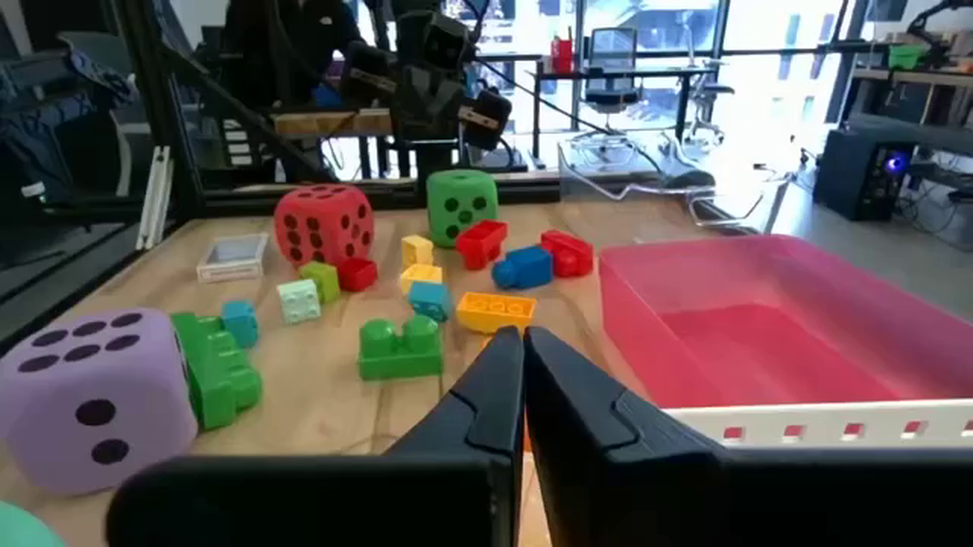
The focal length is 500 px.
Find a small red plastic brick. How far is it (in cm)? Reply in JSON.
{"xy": [356, 271], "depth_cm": 49.5}
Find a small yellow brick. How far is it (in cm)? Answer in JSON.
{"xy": [420, 272], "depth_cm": 49.0}
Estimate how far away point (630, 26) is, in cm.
405.3
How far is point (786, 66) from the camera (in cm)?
402.4
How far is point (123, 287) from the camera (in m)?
0.520
